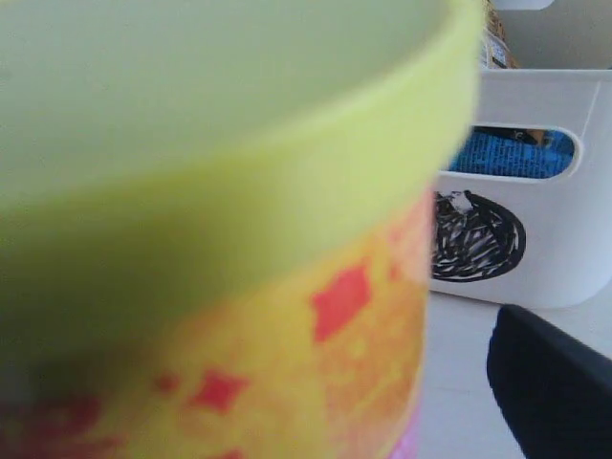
| camera proximity pixel (572, 103) vs pixel (485, 277) | Pixel (572, 103). |
| depth difference (pixel (465, 391) farther than pixel (598, 391)) | 2.9 centimetres. |
| distance between pixel (465, 391) and pixel (598, 391) | 3.4 centimetres. |
| pixel (535, 202) depth from viewpoint | 20.7 centimetres. |
| depth to pixel (486, 163) | 22.0 centimetres. |
